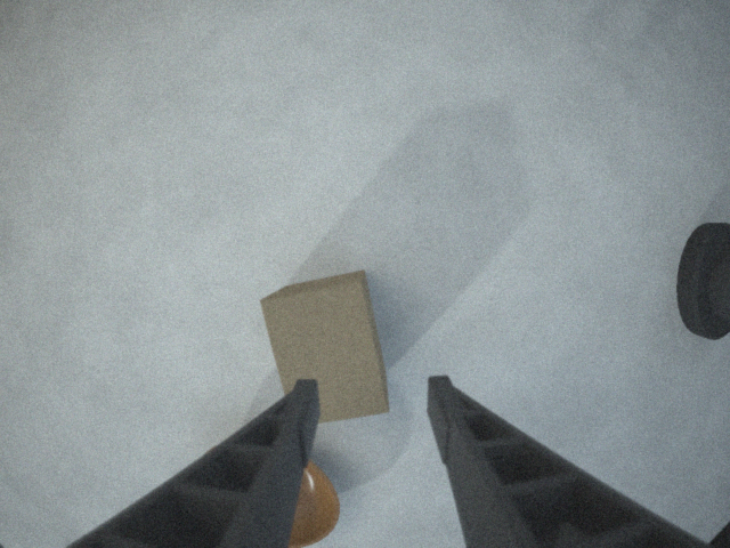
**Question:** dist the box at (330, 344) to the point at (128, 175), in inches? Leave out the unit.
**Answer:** 6.9

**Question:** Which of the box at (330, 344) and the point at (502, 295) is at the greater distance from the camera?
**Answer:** point at (502, 295)

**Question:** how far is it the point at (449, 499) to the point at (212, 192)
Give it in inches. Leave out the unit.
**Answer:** 10.0

